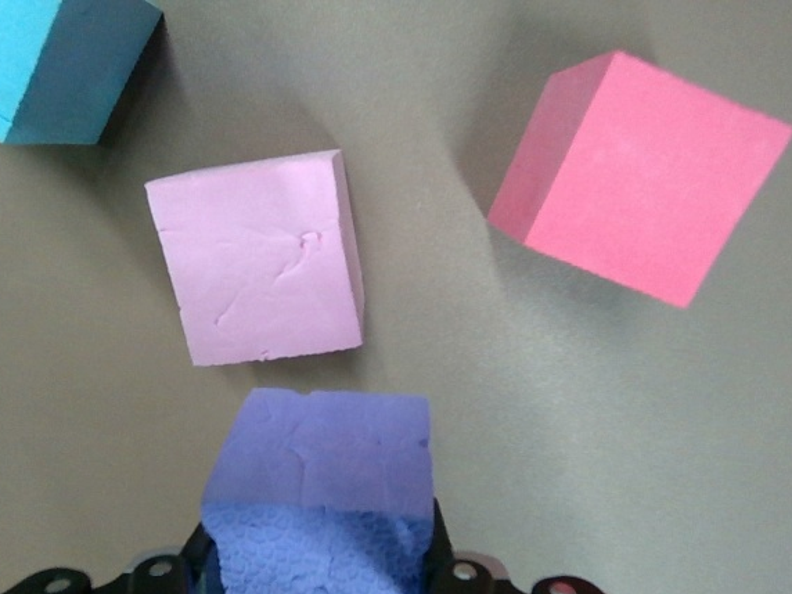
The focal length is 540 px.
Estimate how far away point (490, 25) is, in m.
0.200
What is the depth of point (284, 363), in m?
0.251
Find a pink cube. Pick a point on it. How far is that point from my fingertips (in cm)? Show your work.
Where the fingertips would meet: pixel (326, 541), depth ≈ 16.4 cm
Pink cube: pixel (637, 169), depth ≈ 15.9 cm
Forward = object depth − fingertip depth = 15.9 − 16.4 = -0.5 cm
Right of the fingertips ≈ 9.3 cm
Down from the fingertips ≈ -11.3 cm
Total distance = √(forward² + right² + down²) = √((-0.5)² + 9.3² + (-11.3)²) = 14.6 cm
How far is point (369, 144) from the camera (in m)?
0.216
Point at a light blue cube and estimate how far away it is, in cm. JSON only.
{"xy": [31, 69], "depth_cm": 15.7}
